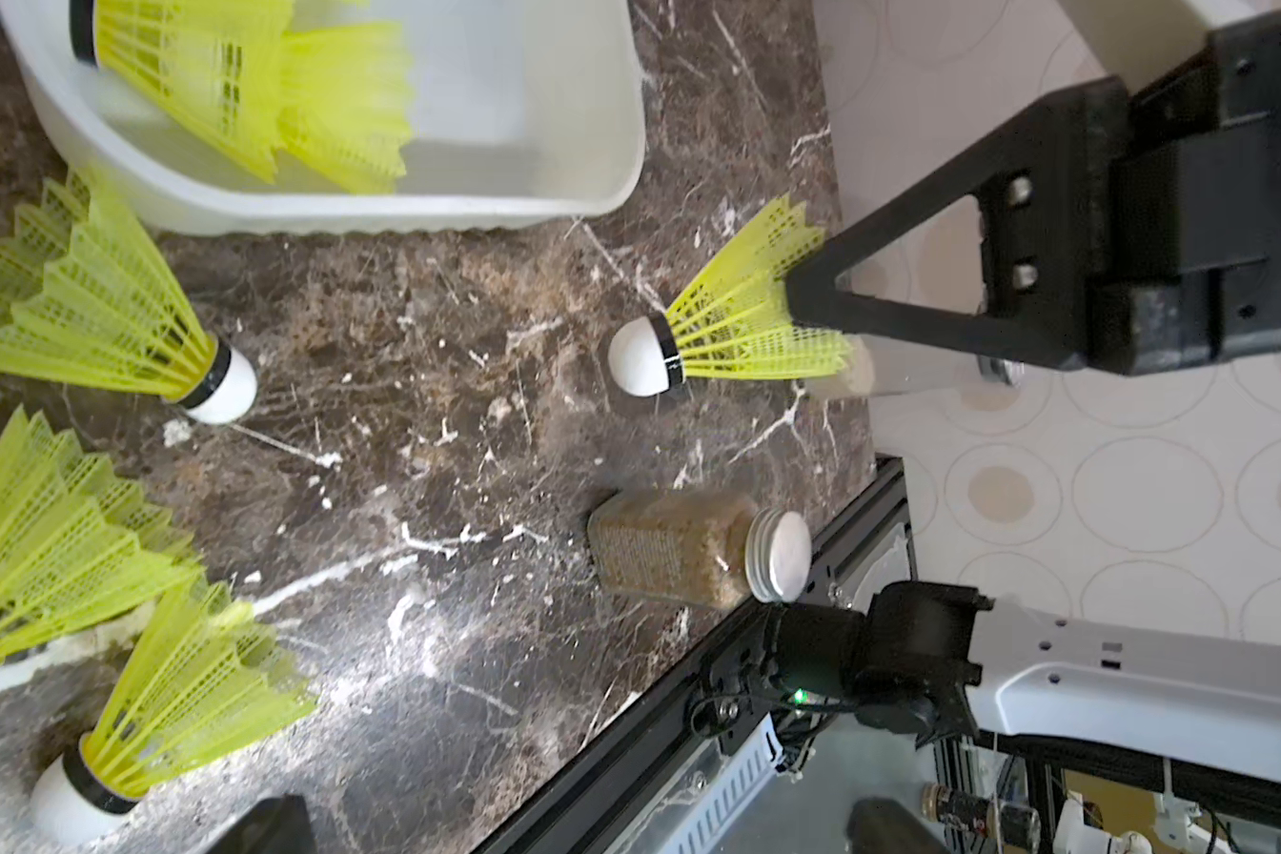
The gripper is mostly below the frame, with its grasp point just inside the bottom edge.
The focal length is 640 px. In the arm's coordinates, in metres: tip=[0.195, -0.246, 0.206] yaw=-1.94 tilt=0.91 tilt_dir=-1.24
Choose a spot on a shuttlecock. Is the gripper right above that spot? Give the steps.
Shuttlecock: at (207, 693)
Going straight down, the gripper lands at: (256, 665)
Error right in the image ≈ -0.011 m
Error up in the image ≈ -0.007 m
Image right, in the arm's axes = (cos(yaw), sin(yaw)) = (cos(-1.94), sin(-1.94)) = (-0.361, -0.933)
Image up, in the arm's axes = (-sin(yaw), cos(yaw)) = (0.933, -0.361)
Move = error right * image right + error up * image up = -0.011 * (-0.361, -0.933) + (-0.007) * (0.933, -0.361) = (-0.003, 0.013) m
Target = tip + move = (0.195, -0.246) + (-0.003, 0.013) = (0.192, -0.233) m
Distance to move = sqrt((-0.003)^2 + 0.013^2) = 0.013 m
Lined up (within 0.02 m)? 0.013 < 0.02, so yes
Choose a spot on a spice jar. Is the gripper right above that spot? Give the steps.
Spice jar: at (690, 546)
Going straight down, the gripper lands at: (256, 665)
Error right in the image ≈ 0.198 m
Error up in the image ≈ 0.026 m
Image right, in the arm's axes = (cos(yaw), sin(yaw)) = (cos(-1.94), sin(-1.94)) = (-0.361, -0.933)
Image up, in the arm's axes = (-sin(yaw), cos(yaw)) = (0.933, -0.361)
Move = error right * image right + error up * image up = 0.198 * (-0.361, -0.933) + 0.026 * (0.933, -0.361) = (-0.047, -0.194) m
Target = tip + move = (0.195, -0.246) + (-0.047, -0.194) = (0.148, -0.440) m
Distance to move = sqrt((-0.047)^2 + (-0.194)^2) = 0.200 m
Lined up (within 0.02 m)? 0.200 >= 0.02, so no
